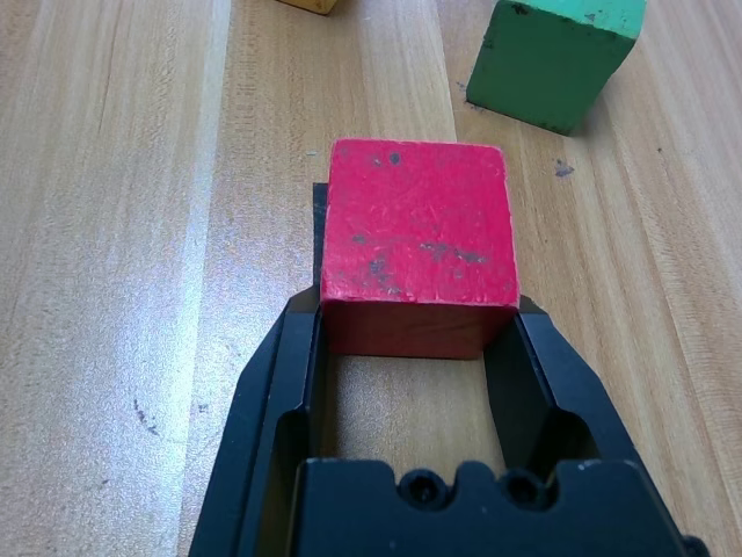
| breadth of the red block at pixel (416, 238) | 0.040m |
